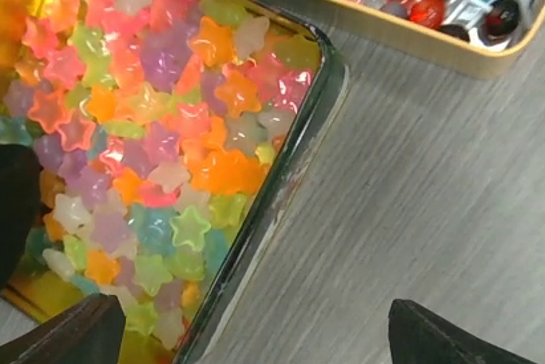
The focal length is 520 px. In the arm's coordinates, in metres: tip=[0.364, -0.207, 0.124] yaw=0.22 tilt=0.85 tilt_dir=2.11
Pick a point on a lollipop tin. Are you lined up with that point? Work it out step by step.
Lollipop tin: at (473, 61)
Going straight down, the gripper lands at: (330, 266)
Offset right in the picture ≈ 0.059 m
Offset up in the picture ≈ 0.081 m
Picture right, in the arm's axes = (cos(yaw), sin(yaw)) = (cos(0.22), sin(0.22)) = (0.976, 0.218)
Picture up, in the arm's axes = (-sin(yaw), cos(yaw)) = (-0.218, 0.976)
Move = offset right * picture right + offset up * picture up = 0.059 * (0.976, 0.218) + 0.081 * (-0.218, 0.976) = (0.040, 0.092) m
Target = tip + move = (0.364, -0.207) + (0.040, 0.092) = (0.404, -0.115) m
Length of the move = sqrt(0.040^2 + 0.092^2) = 0.100 m
Lined up (within 0.02 m)? 0.100 >= 0.02, so no
